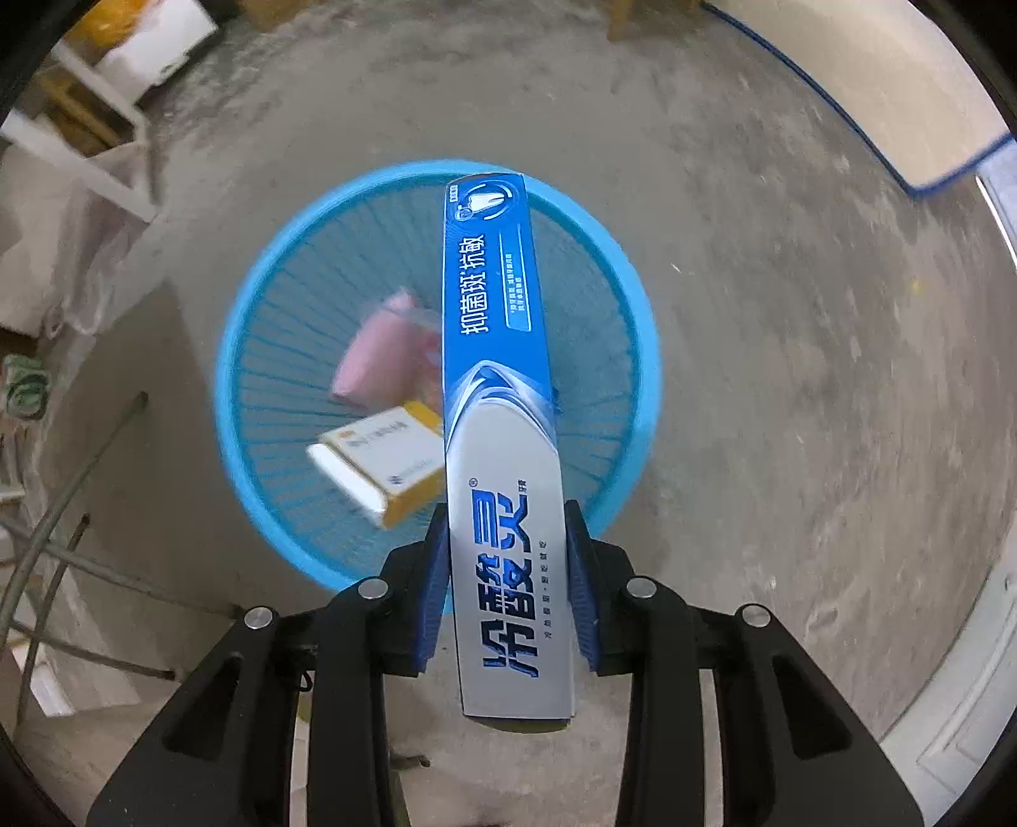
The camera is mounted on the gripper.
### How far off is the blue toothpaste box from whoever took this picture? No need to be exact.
Approx. 107 millimetres.

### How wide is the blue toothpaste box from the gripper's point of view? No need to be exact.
Approx. 31 millimetres.

